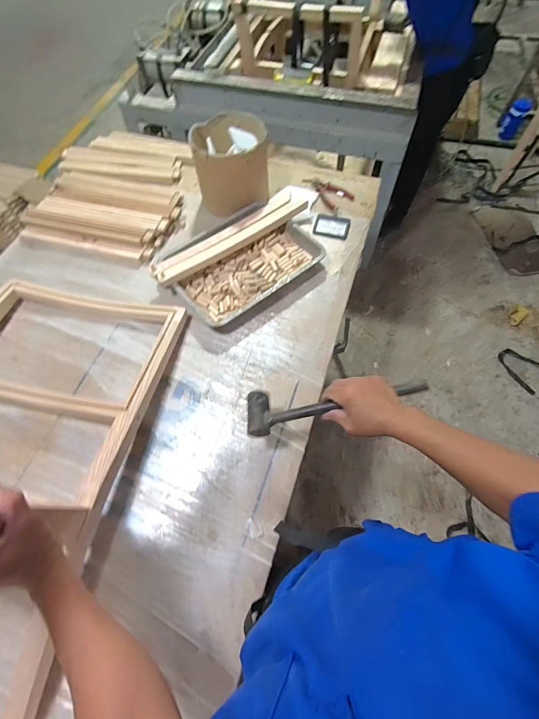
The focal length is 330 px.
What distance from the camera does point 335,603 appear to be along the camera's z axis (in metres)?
0.31

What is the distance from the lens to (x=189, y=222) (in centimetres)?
102.8

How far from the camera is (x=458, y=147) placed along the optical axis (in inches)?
88.42

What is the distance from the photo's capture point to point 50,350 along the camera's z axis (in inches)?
32.69

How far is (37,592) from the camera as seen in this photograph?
0.39 m

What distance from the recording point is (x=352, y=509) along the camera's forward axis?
1.36m

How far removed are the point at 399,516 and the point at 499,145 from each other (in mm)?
2392

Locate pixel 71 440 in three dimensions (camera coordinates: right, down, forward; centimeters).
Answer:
(-43.4, 17.8, 73.1)

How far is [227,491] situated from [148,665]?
31.9 cm

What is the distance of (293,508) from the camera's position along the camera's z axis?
137.4 cm

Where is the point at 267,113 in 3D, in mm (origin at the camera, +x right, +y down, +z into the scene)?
(-10, -981, 1333)

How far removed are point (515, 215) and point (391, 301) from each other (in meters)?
1.01

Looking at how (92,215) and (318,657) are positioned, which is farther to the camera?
(92,215)

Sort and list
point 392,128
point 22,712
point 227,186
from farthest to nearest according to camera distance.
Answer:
1. point 392,128
2. point 227,186
3. point 22,712

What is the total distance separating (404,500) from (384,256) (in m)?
1.31

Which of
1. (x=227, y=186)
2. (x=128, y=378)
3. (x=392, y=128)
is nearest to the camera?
(x=128, y=378)

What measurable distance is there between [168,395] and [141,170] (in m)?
0.81

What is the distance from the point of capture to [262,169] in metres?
0.95

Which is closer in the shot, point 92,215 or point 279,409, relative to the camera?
point 279,409

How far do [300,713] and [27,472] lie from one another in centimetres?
70.6

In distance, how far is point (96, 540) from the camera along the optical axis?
639 mm

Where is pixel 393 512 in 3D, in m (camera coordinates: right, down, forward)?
(0.502, 0.616, 1.349)

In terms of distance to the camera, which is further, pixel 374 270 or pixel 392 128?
pixel 374 270
